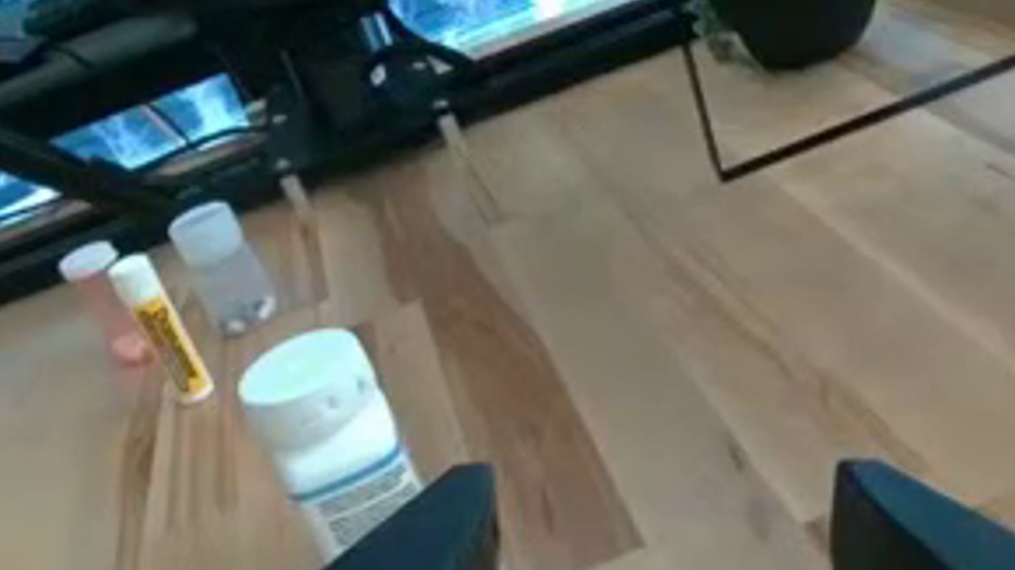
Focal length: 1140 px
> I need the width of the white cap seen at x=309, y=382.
1.5 inches
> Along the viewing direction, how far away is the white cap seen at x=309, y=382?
The white cap seen at x=309, y=382 sits about 13.2 inches away.
